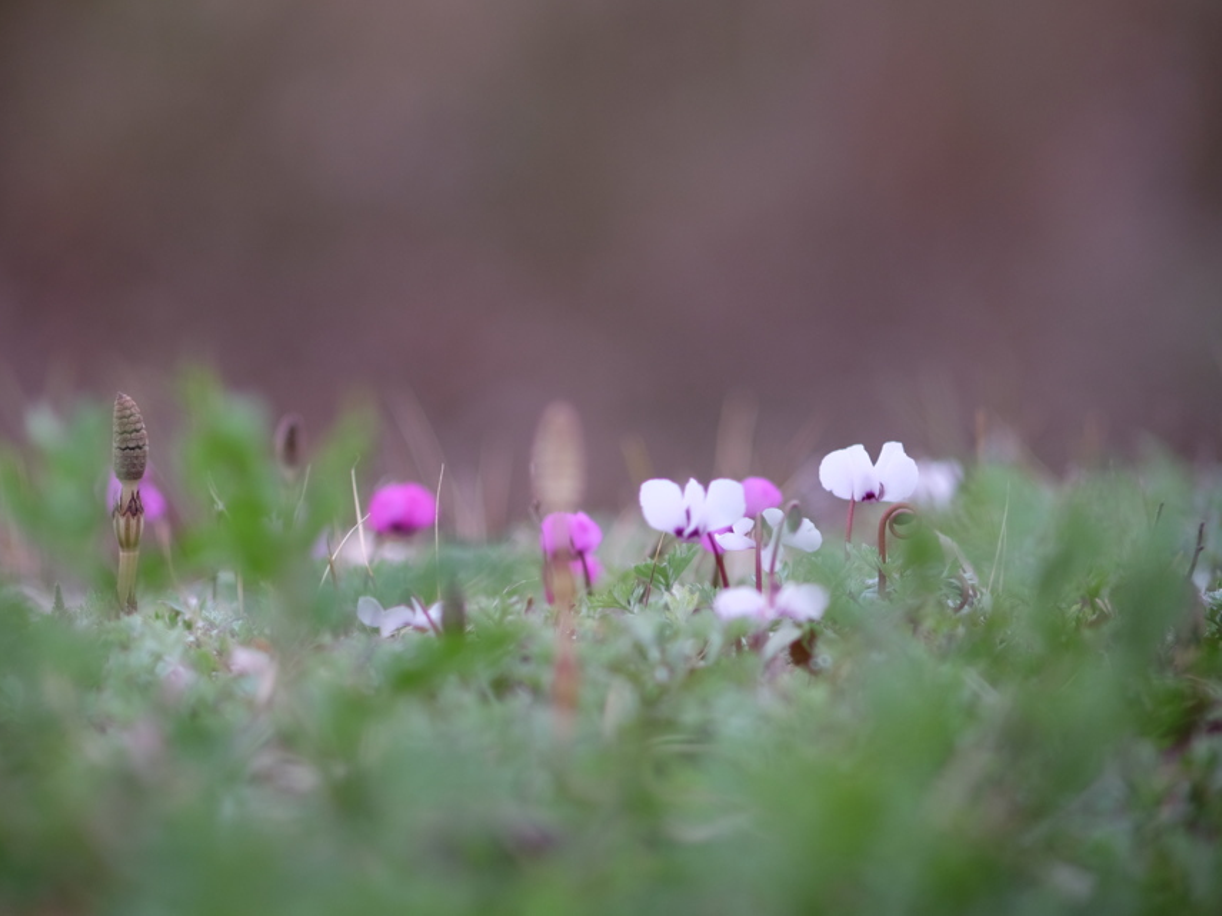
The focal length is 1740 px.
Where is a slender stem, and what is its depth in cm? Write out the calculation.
Pixel: (882, 539)
Opposite edges: (876, 593), (898, 502)
Apparent size = √((898 − 876)² + (593 − 502)²) = 94 px
Actual size ≈ 2.0 cm
Depth = focal length × actual size / apparent size = 1740 × 2.0 / 94 = 37.0 cm
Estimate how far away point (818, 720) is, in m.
0.298
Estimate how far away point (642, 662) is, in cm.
33.4
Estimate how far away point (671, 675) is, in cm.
33.0
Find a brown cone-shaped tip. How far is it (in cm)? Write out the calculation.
Pixel: (558, 460)
Opposite edges: (558, 510), (559, 402)
Apparent size = √((559 − 558)² + (510 − 402)²) = 108 px
Actual size ≈ 1.9 cm
Depth = focal length × actual size / apparent size = 1740 × 1.9 / 108 = 30.6 cm
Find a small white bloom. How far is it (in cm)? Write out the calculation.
Pixel: (775, 609)
Opposite edges: (715, 606), (829, 602)
Apparent size = √((829 − 715)² + (606 − 602)²) = 114 px
Actual size ≈ 2.2 cm
Depth = focal length × actual size / apparent size = 1740 × 2.2 / 114 = 33.6 cm
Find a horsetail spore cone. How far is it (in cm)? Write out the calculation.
Pixel: (129, 493)
Opposite edges: (126, 393), (129, 613)
Apparent size = √((129 − 126)² + (613 − 393)²) = 220 px
Actual size ≈ 4.4 cm
Depth = focal length × actual size / apparent size = 1740 × 4.4 / 220 = 34.8 cm
